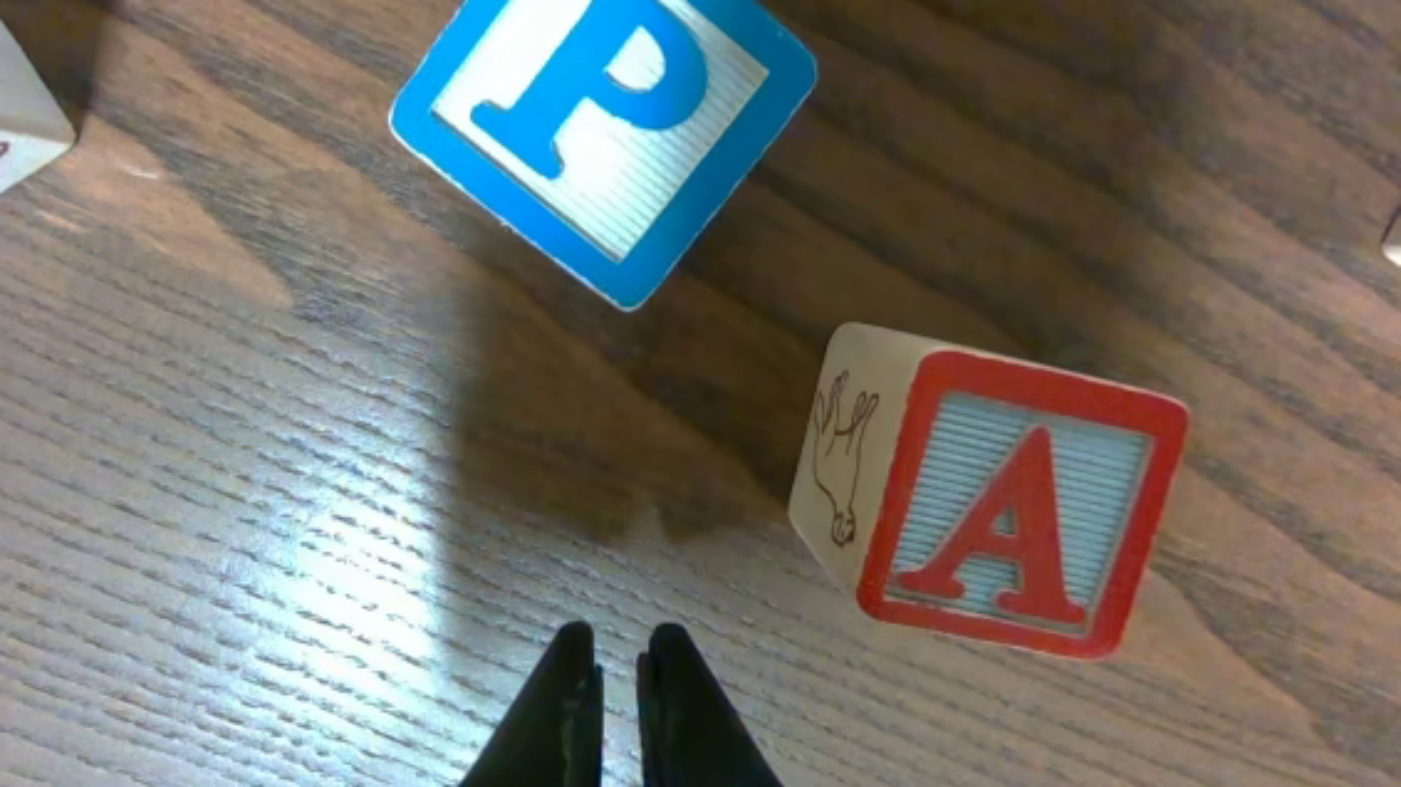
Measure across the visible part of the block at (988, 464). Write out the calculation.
Real size: about 2.9 cm
Edge pixels: (949, 633), (1013, 360)
Size in pixels = sqrt((1013 - 949)^2 + (633 - 360)^2) = 280 px
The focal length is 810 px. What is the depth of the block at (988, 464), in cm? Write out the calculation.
Depth = focal length * real size / size in pixels = 810 * 2.9 / 280 = 8.4 cm
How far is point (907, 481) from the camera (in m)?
0.080
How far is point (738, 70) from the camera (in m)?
0.074
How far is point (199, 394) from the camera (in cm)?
10.8
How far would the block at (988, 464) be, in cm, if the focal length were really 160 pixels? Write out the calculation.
Depth = focal length * real size / size in pixels = 160 * 2.9 / 280 = 1.7 cm
